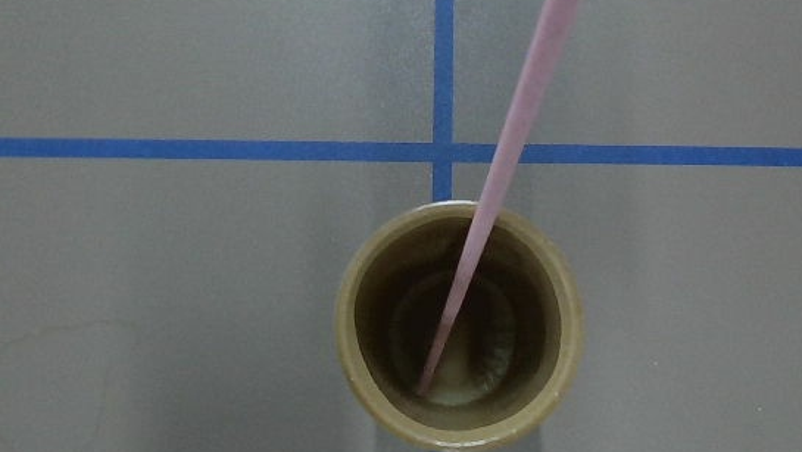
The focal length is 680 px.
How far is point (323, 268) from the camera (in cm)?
34.9
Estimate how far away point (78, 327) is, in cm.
34.3
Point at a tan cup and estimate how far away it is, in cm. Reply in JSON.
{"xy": [540, 382], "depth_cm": 23.5}
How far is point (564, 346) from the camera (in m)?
0.22
